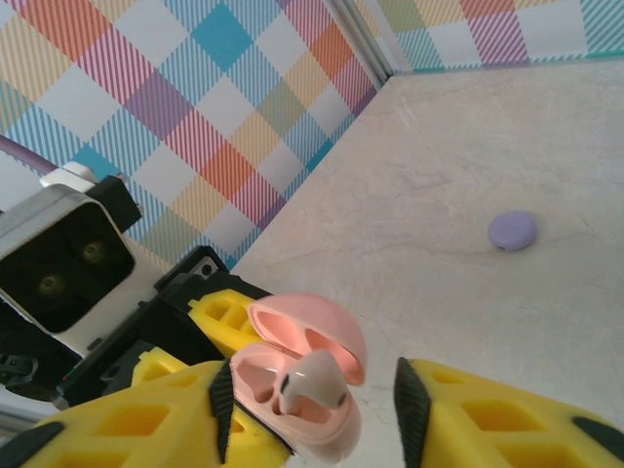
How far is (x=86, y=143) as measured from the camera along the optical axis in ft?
2.077

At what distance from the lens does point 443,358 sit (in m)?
0.412

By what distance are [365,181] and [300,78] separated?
0.294 m

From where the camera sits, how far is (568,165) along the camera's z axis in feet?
1.501

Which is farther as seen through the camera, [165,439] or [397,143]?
[397,143]

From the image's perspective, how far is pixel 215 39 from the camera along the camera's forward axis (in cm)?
69.7

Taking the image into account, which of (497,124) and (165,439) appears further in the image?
(497,124)

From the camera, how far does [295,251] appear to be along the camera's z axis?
0.685m

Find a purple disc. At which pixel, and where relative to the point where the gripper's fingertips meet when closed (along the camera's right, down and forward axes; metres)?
(512, 231), offset (0.230, -0.039, 0.338)

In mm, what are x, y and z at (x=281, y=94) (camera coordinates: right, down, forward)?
(-54, -294, 795)

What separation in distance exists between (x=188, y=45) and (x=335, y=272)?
0.477 metres

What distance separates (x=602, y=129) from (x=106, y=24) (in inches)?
28.41

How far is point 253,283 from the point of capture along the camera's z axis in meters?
0.702

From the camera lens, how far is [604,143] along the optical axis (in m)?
0.447

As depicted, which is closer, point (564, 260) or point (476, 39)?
point (564, 260)

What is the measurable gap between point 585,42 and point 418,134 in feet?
0.852

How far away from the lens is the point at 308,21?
784 millimetres

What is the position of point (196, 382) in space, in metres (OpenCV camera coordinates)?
(-0.023, 0.030, 0.078)
